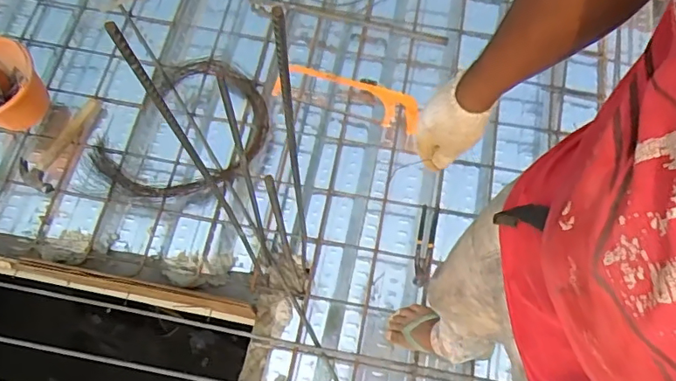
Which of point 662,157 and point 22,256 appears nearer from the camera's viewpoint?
point 662,157

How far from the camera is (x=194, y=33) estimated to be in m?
1.758

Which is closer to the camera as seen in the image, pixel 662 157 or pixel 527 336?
pixel 662 157

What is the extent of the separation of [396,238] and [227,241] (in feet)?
1.575

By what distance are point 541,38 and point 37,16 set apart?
184.8cm

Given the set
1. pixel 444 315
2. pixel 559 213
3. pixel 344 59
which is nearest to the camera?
pixel 559 213

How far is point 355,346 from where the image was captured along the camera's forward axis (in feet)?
4.424

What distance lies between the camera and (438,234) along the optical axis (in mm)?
1448

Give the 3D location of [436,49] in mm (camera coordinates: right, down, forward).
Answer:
(323, -464, 1703)

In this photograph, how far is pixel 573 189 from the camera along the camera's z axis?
0.357 meters

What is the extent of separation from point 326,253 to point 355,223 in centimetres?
12.5

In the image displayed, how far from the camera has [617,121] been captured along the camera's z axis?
1.029 feet

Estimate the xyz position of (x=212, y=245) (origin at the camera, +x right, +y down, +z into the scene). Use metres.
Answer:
(-0.347, 0.151, 1.431)

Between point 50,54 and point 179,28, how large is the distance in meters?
0.452

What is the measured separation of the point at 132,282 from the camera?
138.5cm

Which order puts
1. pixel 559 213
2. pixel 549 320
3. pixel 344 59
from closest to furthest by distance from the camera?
pixel 559 213 → pixel 549 320 → pixel 344 59

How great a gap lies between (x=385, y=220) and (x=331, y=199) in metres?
0.169

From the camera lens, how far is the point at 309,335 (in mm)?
1337

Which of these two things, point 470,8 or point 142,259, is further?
point 470,8

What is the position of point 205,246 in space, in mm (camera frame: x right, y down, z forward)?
(-364, 155, 1424)

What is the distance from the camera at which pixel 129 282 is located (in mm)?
1377

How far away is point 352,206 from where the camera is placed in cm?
149.7

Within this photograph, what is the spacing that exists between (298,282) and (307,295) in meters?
0.046
